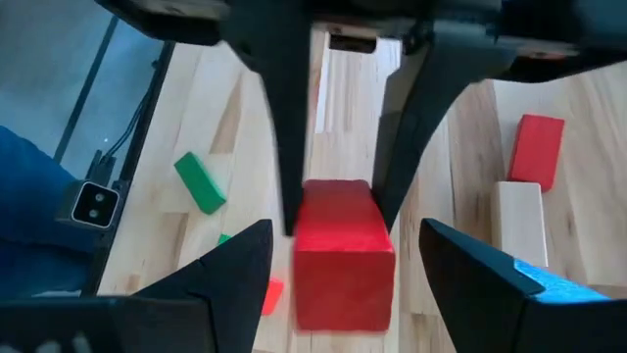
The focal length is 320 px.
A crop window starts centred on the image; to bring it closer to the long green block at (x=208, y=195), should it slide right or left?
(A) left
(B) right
A
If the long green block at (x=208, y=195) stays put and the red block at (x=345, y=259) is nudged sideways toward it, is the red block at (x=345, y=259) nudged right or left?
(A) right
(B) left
B
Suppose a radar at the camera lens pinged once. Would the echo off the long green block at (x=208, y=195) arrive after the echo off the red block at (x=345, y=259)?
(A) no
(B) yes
B
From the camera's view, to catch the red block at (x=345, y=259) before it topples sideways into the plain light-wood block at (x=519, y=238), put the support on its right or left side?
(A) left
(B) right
B
